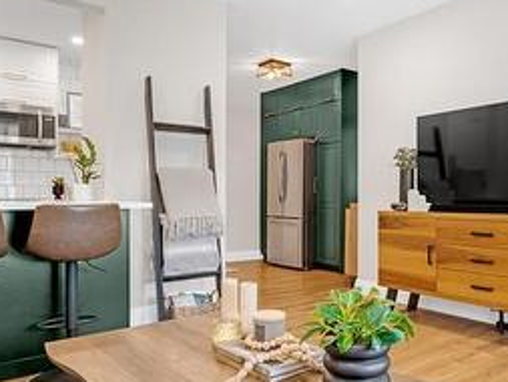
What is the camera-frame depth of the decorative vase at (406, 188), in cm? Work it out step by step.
Edges: (406, 168), (404, 210)
Actual size parallel to the image plane ~ 32.1 cm
Size in pixels = sqrt((406 - 404)**2 + (210 - 168)**2) = 42 px
Focal length ~ 470 px
Distance from the camera = focal length * actual size / size in pixels = 470 * 32.1 / 42 = 359.2 cm
